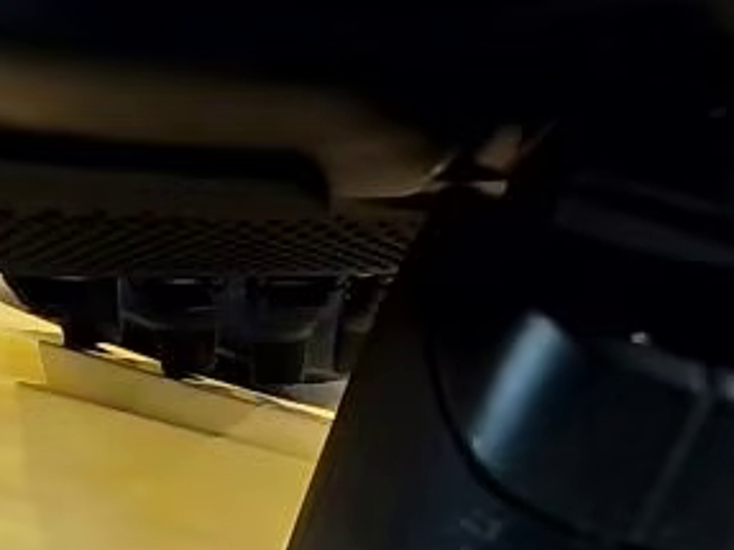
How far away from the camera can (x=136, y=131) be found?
0.06m

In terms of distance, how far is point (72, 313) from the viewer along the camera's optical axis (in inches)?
4.33

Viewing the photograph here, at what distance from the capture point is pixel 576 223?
0.216 ft

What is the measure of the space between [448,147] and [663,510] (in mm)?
34

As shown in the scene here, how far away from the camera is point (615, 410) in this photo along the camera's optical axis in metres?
0.06

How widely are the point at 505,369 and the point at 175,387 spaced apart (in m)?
0.07

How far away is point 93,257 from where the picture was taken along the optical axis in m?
0.09

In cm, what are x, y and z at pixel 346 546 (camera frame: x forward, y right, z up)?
(7.4, -0.2, -2.7)

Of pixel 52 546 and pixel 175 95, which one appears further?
pixel 52 546

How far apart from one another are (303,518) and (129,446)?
4.5cm

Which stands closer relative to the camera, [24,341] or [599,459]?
[599,459]

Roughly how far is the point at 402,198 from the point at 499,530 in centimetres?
3.2

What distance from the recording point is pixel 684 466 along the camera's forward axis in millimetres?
64

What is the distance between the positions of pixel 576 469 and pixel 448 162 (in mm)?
27

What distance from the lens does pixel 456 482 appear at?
68mm

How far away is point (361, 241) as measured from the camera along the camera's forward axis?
0.271 ft

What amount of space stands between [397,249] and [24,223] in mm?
39

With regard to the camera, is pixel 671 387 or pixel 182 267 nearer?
pixel 671 387

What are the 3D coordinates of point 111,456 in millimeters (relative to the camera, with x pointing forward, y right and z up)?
(113, -39, -28)

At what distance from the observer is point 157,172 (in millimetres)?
65

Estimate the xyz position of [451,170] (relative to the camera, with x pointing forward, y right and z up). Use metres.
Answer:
(0.067, 0.006, 0.008)
